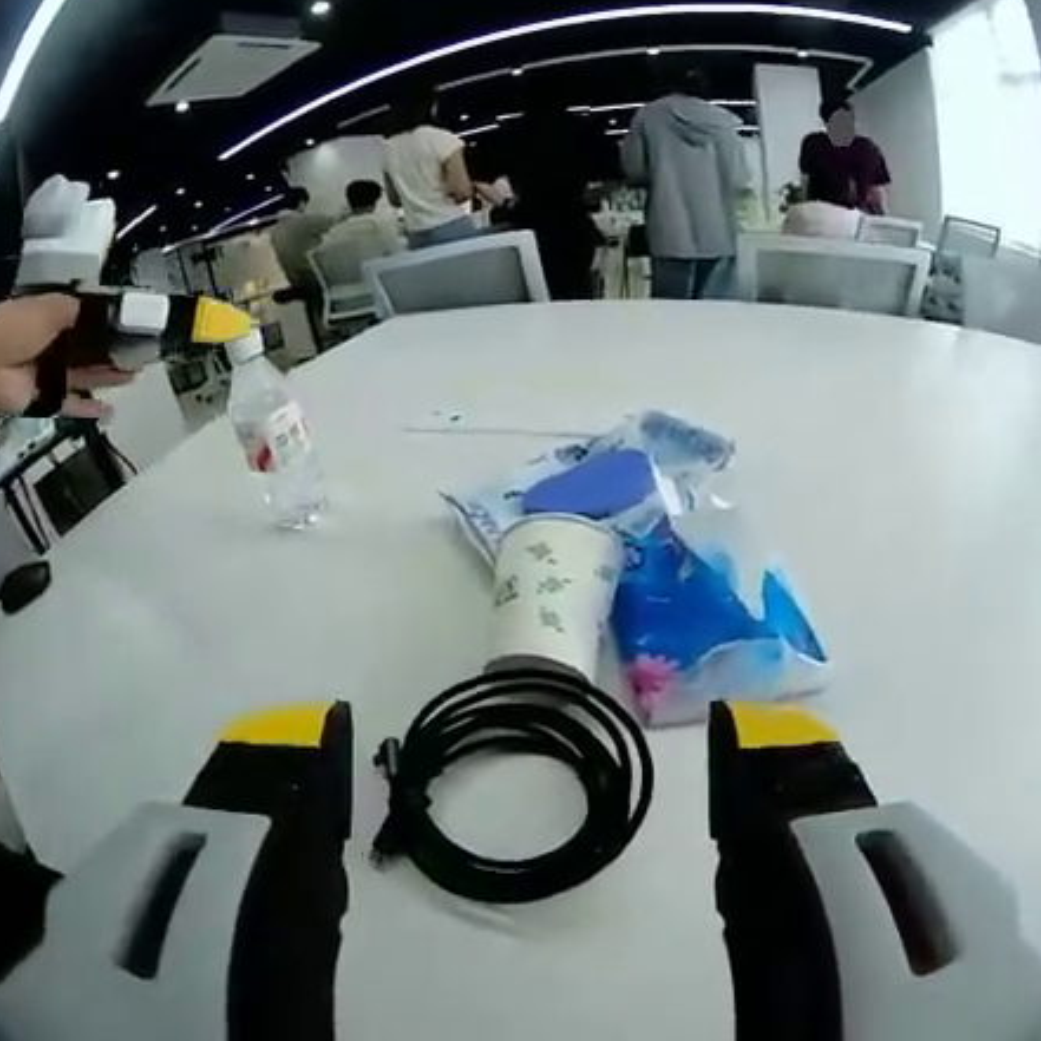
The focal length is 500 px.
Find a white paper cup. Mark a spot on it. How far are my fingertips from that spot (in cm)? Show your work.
Where the fingertips would meet: pixel (559, 688), depth ≈ 12.8 cm
White paper cup: pixel (558, 558), depth ≈ 24.9 cm
Forward = object depth − fingertip depth = 24.9 − 12.8 = 12.1 cm
Right of the fingertips ≈ 0.9 cm
Down from the fingertips ≈ -1.8 cm
Straight-line distance = √(forward² + right² + down²) = √(12.1² + 0.9² + (-1.8)²) = 12.3 cm
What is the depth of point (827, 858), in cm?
4.5
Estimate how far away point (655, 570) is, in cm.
29.0
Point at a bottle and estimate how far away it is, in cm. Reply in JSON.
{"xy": [265, 414], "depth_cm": 36.7}
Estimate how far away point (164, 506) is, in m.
0.526
